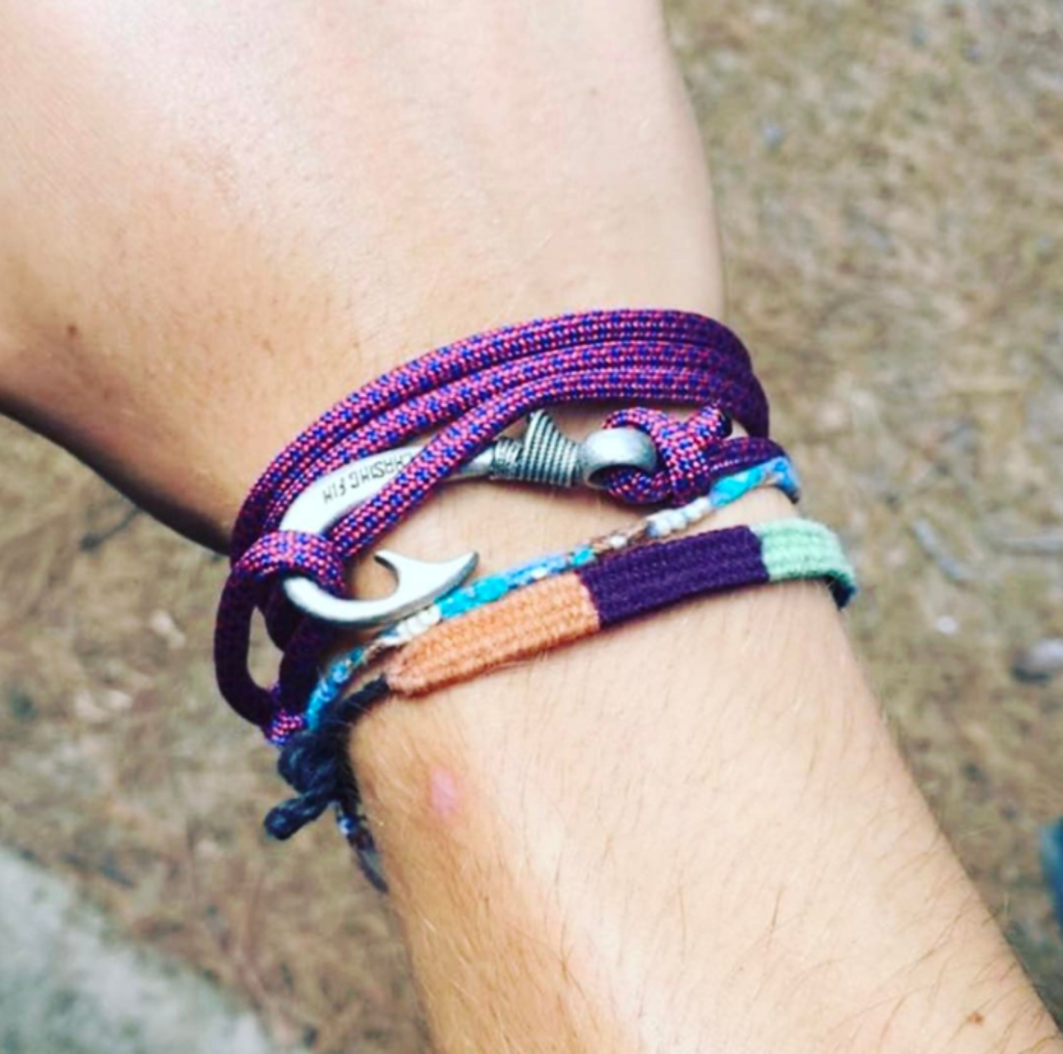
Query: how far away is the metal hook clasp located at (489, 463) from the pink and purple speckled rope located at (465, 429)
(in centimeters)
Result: 0.5 cm
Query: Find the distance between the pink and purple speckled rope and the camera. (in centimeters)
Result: 22.4 cm
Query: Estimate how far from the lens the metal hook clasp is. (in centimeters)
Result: 22.5 cm
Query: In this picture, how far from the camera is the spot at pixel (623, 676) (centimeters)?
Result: 21.7 cm
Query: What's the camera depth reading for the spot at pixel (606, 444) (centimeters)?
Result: 22.3 cm
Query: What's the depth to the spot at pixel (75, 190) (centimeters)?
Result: 24.7 cm
